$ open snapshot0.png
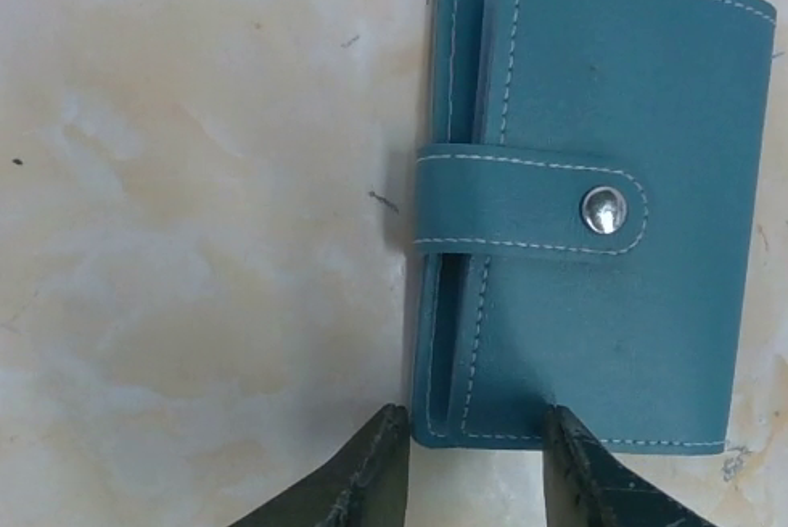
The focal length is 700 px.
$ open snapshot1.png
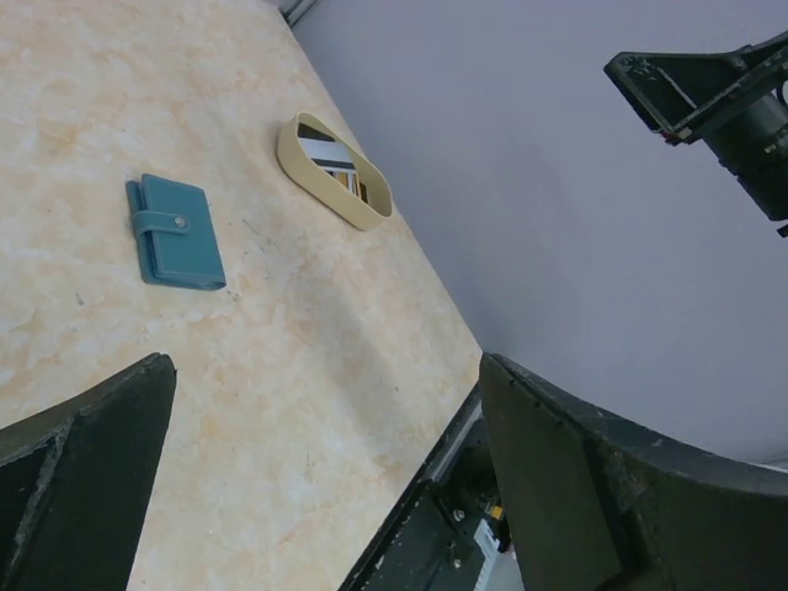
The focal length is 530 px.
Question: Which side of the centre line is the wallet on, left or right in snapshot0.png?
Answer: right

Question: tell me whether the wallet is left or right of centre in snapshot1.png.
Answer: left

